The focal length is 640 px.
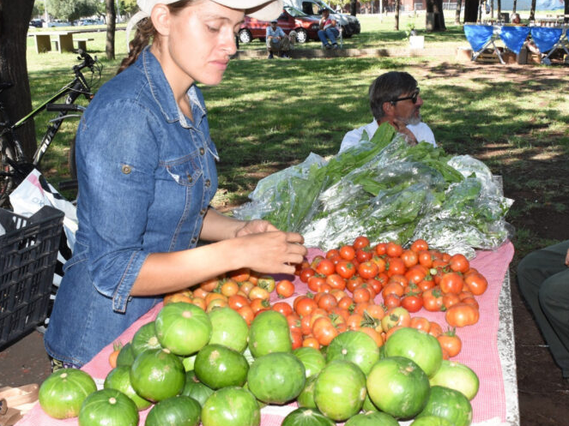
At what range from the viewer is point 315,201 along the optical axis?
3563mm

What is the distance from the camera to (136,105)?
78.9 inches

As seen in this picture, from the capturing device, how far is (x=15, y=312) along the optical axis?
2717 mm

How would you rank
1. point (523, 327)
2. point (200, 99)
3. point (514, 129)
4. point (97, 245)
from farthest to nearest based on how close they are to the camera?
point (514, 129), point (523, 327), point (200, 99), point (97, 245)

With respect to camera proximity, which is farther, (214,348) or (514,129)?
(514,129)

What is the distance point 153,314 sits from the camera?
8.02 feet

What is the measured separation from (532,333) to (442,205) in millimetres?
1859

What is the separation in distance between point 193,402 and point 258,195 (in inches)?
101

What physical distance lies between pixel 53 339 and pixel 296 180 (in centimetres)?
178

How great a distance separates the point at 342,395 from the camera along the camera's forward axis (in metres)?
1.63

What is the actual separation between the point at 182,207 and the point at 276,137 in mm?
8050

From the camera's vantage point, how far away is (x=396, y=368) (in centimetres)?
165

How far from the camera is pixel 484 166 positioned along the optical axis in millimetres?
4045

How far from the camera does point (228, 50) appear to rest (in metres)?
2.12

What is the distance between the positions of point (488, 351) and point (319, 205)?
5.34ft

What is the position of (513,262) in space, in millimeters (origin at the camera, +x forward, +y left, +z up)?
(5641, -2023, -439)

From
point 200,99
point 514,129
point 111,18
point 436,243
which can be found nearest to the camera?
point 200,99

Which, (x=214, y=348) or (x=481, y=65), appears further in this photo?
(x=481, y=65)

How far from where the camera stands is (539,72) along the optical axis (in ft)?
56.2

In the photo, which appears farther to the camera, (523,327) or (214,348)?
(523,327)

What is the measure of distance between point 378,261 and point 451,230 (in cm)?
60

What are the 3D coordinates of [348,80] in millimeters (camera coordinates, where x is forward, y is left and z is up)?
(16101, -1610, 3371)

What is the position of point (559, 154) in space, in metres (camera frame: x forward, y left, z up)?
(8.85, -3.82, 0.81)
